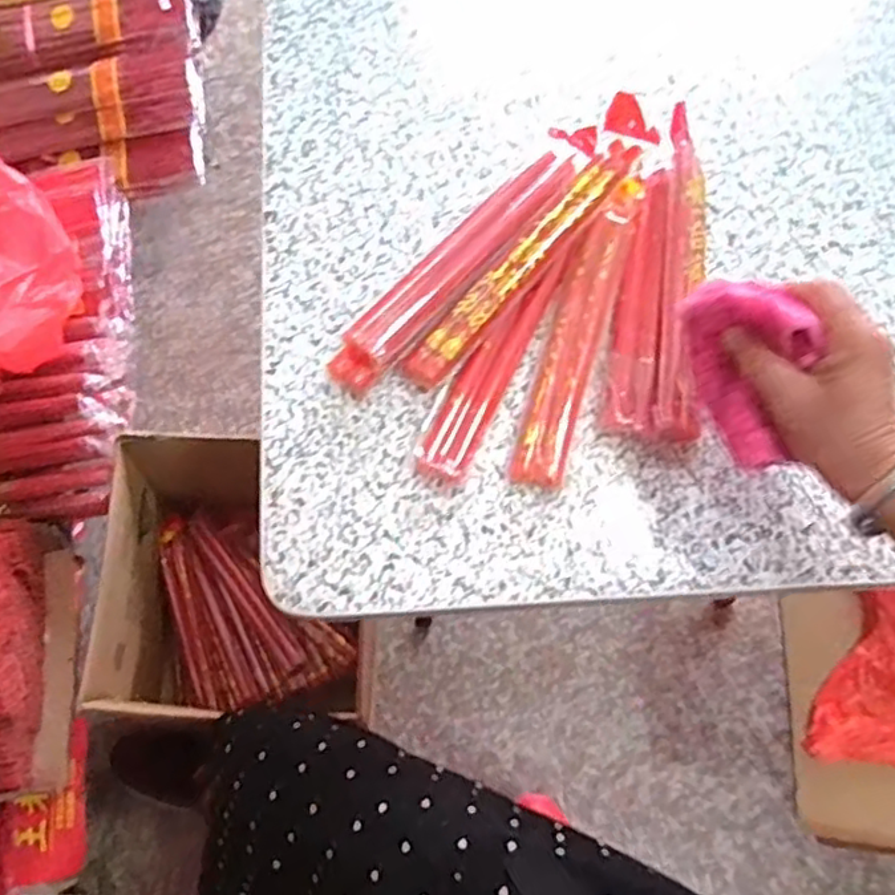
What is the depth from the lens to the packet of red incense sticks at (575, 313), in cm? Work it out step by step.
Opposite edges: (622, 180), (532, 485)
Real size across the line of sight ≈ 24.4 cm
Apparent size = √((622 − 532)² + (485 − 180)²) = 318 px
Focal length ≈ 780 px
Depth = focal length × real size / apparent size = 780 × 24.4 / 318 = 59.8 cm
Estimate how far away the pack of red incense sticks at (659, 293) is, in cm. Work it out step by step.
Opposite edges: (678, 103), (667, 443)
Real size across the line of sight ≈ 26.3 cm
Apparent size = √((678 − 667)² + (443 − 103)²) = 340 px
Depth = focal length × real size / apparent size = 780 × 26.3 / 340 = 60.3 cm
